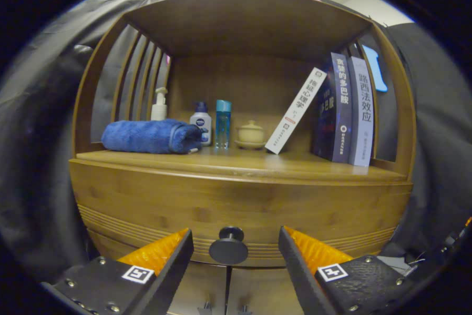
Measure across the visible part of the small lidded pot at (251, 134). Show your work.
True span ≈ 6.7 cm
Opposite edges: (237, 134), (264, 134)
Apparent span = 264 - 237 = 27 px
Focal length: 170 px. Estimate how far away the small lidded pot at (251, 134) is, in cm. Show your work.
Distance from the camera = focal length * true span / apparent span = 170 * 6.7 / 27 = 42.2 cm
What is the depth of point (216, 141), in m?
0.458
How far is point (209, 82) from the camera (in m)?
0.493
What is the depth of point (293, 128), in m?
0.333
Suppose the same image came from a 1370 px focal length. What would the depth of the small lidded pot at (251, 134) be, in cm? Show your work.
Distance from the camera = focal length * true span / apparent span = 1370 * 6.7 / 27 = 340.0 cm
